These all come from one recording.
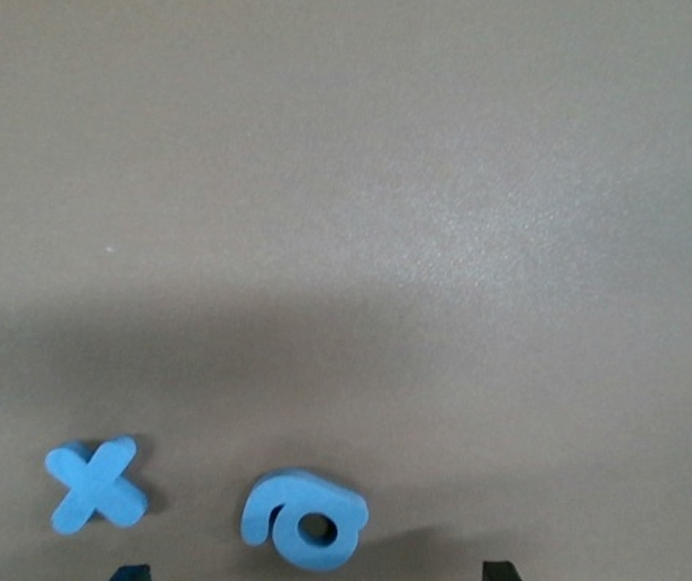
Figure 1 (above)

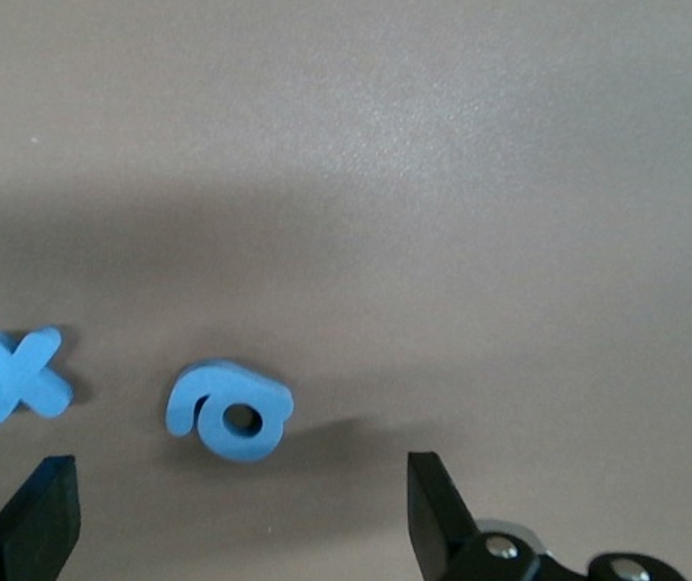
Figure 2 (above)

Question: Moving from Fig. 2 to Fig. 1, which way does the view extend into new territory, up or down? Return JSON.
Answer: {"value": "up"}

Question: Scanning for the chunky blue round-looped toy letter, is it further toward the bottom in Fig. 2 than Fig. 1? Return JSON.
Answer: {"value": "no"}

